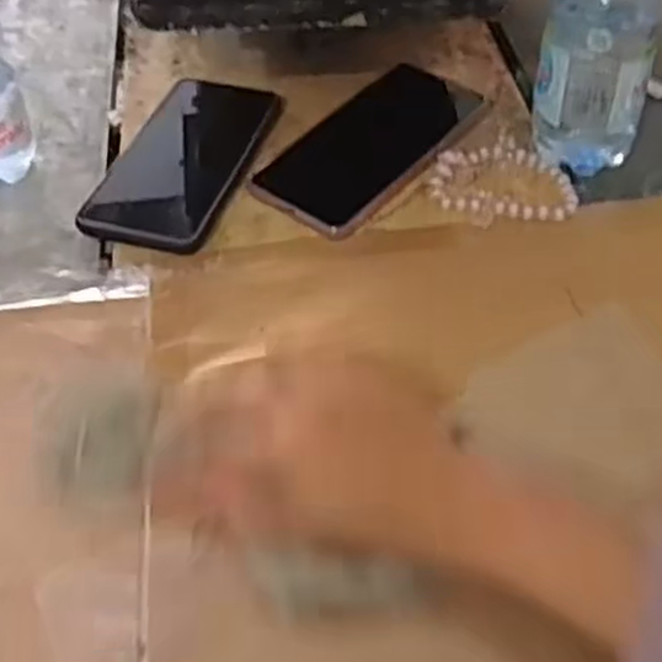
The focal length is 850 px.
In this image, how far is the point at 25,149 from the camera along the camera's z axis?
0.542 metres

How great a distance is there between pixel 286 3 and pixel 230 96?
18.8 centimetres

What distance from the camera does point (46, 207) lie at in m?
0.533

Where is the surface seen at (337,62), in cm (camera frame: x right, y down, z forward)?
(0.6, -20.2, 62.5)

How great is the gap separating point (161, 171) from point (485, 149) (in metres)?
0.267

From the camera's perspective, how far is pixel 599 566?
310mm

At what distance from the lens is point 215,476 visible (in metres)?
0.373

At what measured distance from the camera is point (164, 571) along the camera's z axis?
0.371 metres

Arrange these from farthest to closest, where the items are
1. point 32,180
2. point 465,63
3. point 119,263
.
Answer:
point 465,63 > point 32,180 > point 119,263

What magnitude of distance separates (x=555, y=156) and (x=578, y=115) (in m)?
0.048

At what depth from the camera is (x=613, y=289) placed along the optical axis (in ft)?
1.518

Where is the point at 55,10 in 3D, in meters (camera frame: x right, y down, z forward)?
(-0.217, -0.256, 0.678)

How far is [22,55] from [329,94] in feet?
0.766

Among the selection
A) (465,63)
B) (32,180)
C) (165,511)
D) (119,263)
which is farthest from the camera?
(465,63)

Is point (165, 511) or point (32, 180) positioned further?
point (32, 180)

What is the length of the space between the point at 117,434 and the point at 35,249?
0.548 feet

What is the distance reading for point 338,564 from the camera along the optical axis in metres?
0.347

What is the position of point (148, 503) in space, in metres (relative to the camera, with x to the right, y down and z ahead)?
(-0.079, 0.075, 0.387)

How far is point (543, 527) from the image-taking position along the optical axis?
1.062ft

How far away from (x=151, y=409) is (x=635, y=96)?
1.074ft

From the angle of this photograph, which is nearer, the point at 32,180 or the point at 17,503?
the point at 17,503

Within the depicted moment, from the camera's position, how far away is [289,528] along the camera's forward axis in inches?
13.78

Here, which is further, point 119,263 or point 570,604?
point 119,263
